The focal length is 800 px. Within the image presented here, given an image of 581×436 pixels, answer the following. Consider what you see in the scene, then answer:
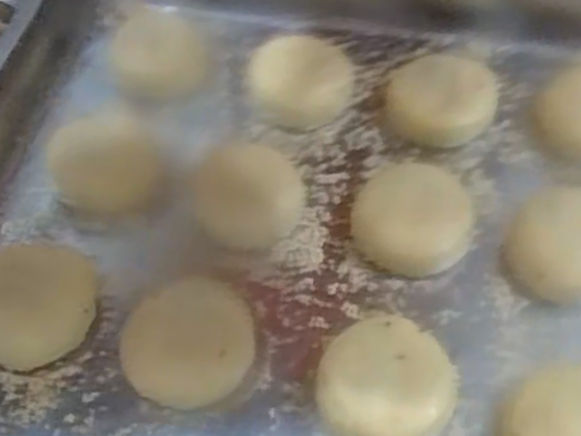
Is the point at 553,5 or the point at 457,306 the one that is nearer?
the point at 457,306

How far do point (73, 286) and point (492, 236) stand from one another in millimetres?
212

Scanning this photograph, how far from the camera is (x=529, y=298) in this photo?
1.289 ft

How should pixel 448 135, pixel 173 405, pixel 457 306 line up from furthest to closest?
pixel 448 135 > pixel 457 306 > pixel 173 405

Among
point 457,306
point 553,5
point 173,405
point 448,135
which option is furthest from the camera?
point 553,5

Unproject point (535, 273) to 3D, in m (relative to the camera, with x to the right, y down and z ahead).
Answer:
(0.119, 0.027, 0.390)

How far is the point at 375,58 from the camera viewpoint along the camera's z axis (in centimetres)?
50.1

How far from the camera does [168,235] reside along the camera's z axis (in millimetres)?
423

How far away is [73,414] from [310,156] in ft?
0.625

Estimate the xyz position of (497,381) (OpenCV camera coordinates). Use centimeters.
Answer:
(9.5, 7.5, 36.8)

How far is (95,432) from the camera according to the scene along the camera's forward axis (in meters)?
0.352

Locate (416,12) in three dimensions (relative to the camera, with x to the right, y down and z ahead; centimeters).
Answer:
(8.1, -13.2, 51.5)

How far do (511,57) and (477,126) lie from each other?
0.067m

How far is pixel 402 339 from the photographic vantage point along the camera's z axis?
0.357 m

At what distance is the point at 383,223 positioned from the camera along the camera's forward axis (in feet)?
1.286

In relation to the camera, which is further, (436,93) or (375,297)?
(436,93)

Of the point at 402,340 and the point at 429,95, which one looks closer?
the point at 402,340

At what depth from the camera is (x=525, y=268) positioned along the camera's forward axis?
39.3cm

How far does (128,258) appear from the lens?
0.414 meters

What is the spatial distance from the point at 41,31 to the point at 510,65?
0.284 m

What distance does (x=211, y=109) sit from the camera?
47.0 centimetres

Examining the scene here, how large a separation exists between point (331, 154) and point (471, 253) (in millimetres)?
98

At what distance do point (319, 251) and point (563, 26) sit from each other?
218 mm
